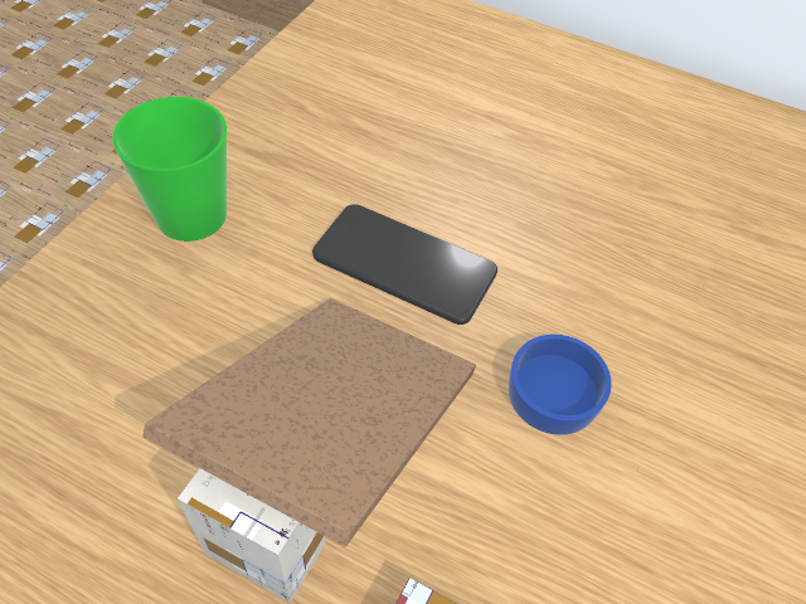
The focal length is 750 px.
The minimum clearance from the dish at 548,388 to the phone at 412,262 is 54 millimetres.
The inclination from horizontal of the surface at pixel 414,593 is 0°.
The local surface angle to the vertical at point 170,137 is 8°.
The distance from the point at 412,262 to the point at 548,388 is 161 millimetres.
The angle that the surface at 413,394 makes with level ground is 29°.
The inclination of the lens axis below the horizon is 53°.
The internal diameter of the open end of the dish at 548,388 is 67 millimetres.
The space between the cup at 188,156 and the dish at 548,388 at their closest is 282 millimetres.
